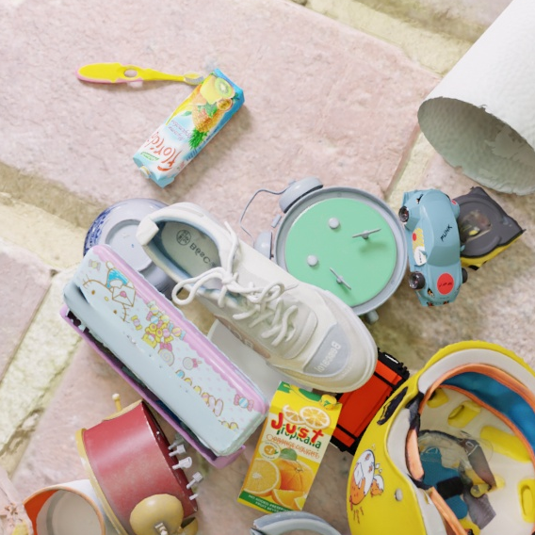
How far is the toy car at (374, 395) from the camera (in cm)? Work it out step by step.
Edges: (395, 358), (332, 444)
True size ≈ 9.9 cm
Apparent size = sqrt((395 - 332)^2 + (444 - 358)^2) = 107 px
Focal length ≈ 860 px
Depth = focal length * true size / apparent size = 860 * 9.9 / 107 = 79.6 cm
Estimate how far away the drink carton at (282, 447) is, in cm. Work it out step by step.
Edges: (311, 392), (269, 513)
True size ≈ 11.5 cm
Apparent size = sqrt((311 - 269)^2 + (513 - 392)^2) = 128 px
Depth = focal length * true size / apparent size = 860 * 11.5 / 128 = 77.3 cm
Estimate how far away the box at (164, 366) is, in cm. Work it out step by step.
Edges: (78, 267), (249, 438)
True size ≈ 21.6 cm
Apparent size = sqrt((249 - 78)^2 + (438 - 267)^2) = 242 px
Depth = focal length * true size / apparent size = 860 * 21.6 / 242 = 76.8 cm
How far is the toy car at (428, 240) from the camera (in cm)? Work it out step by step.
Edges: (427, 189), (438, 305)
True size ≈ 10.5 cm
Apparent size = sqrt((438 - 427)^2 + (305 - 189)^2) = 117 px
Depth = focal length * true size / apparent size = 860 * 10.5 / 117 = 77.2 cm
